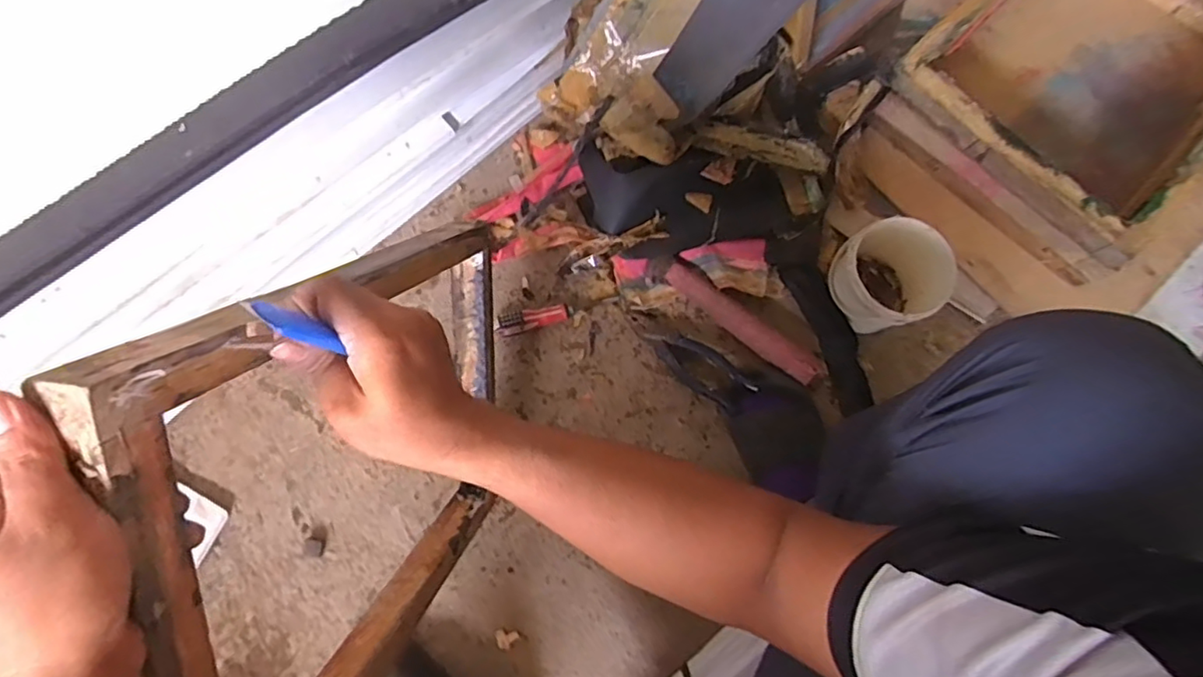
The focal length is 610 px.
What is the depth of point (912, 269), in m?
0.71
